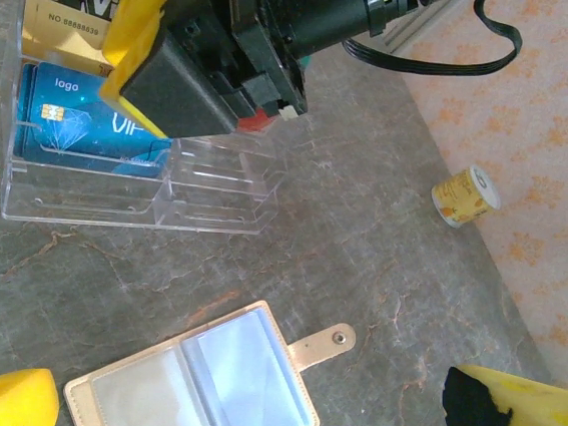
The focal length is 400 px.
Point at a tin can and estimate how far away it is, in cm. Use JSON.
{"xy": [466, 195], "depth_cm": 55.8}
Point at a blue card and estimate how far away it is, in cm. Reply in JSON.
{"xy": [77, 132], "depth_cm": 22.9}
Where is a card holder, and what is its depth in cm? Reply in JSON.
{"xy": [208, 405], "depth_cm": 25.0}
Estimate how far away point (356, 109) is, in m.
0.572
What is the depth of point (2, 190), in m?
0.236
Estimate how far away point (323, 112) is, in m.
0.511
